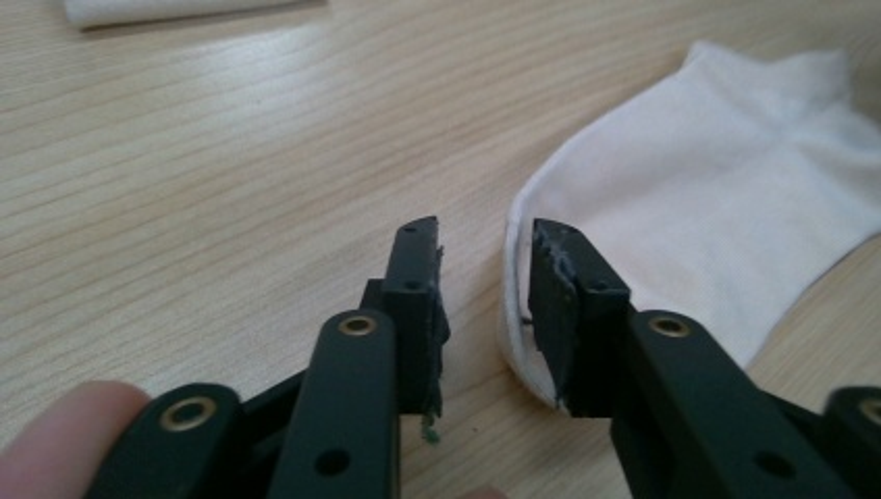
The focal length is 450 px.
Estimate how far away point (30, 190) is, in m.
0.12
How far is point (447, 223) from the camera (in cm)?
13.0
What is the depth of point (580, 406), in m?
0.08
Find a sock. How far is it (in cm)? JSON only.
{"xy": [726, 196], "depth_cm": 14.3}
